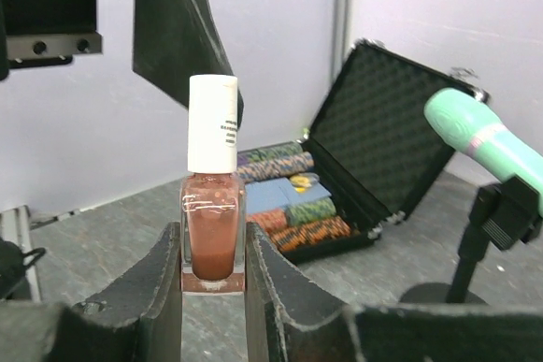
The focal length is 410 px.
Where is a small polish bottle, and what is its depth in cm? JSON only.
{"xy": [212, 188], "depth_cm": 12.2}
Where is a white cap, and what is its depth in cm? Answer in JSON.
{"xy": [212, 87], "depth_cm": 12.4}
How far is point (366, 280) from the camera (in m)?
0.534
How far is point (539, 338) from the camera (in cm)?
3.3
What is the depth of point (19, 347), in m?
0.032
